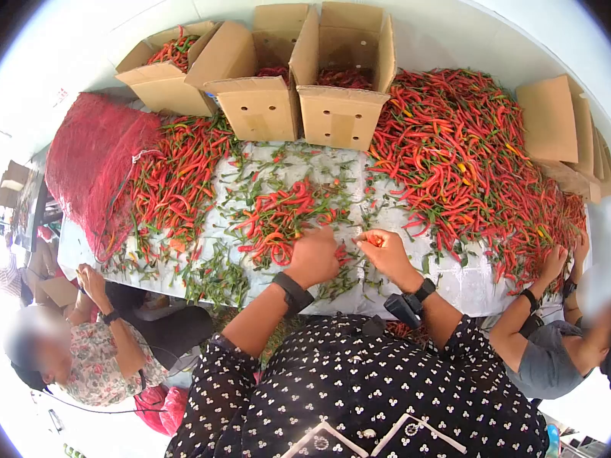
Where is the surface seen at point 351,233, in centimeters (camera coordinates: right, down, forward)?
(9.9, 0.8, 49.9)

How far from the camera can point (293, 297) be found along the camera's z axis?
0.37 meters

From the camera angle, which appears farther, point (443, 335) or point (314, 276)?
point (314, 276)

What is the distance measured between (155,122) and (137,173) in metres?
0.17

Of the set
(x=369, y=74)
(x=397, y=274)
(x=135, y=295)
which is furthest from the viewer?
(x=135, y=295)

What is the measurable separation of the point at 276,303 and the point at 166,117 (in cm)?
64.9

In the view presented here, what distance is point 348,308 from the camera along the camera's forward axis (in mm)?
473

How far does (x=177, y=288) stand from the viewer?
1.634 feet

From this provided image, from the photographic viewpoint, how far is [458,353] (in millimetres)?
272

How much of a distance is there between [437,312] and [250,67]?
25.65 inches

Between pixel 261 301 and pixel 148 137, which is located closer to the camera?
pixel 261 301

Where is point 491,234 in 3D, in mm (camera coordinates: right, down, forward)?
(490, 6, 477)

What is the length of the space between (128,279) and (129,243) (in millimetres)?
103

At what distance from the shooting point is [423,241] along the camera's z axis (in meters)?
0.50

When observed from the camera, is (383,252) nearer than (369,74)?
Yes

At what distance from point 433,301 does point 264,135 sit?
49.8 centimetres

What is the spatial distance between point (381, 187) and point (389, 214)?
0.07 meters

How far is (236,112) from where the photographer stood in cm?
43.9

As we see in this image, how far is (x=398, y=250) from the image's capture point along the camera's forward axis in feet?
1.24

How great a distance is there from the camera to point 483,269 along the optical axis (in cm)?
47.3

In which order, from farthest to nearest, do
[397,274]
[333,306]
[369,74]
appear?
1. [369,74]
2. [333,306]
3. [397,274]

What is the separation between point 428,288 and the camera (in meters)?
0.34

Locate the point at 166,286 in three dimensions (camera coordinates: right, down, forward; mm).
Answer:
(-350, 140, 501)
